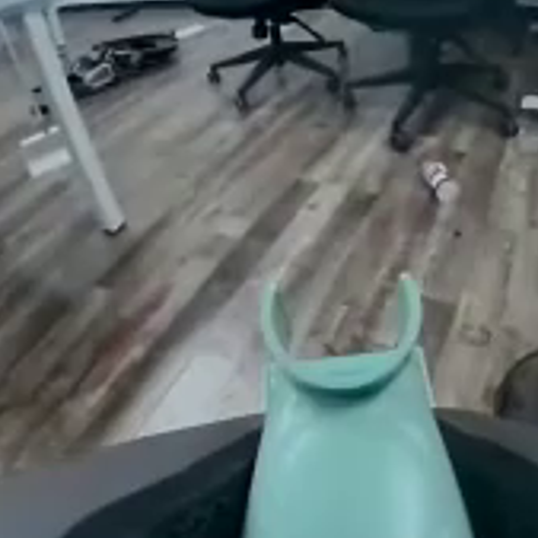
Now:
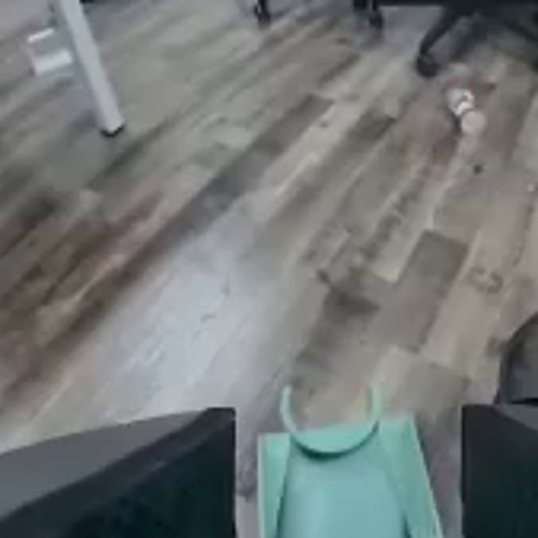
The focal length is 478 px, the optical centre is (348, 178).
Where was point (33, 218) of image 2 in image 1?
[48, 318]
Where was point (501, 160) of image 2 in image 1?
[477, 223]
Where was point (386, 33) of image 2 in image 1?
[360, 114]
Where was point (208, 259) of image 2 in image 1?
[221, 343]
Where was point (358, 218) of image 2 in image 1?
[354, 291]
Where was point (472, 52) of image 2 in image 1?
[440, 124]
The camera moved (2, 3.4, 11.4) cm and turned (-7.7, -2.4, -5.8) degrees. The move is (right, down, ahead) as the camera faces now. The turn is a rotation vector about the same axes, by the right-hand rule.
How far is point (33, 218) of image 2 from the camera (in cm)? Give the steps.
In image 1: (48, 318)
Lens distortion: too large to triangulate
Depth ~ 106.8 cm
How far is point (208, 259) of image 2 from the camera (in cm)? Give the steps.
In image 1: (221, 343)
Lens distortion: too large to triangulate
Depth ~ 96.6 cm
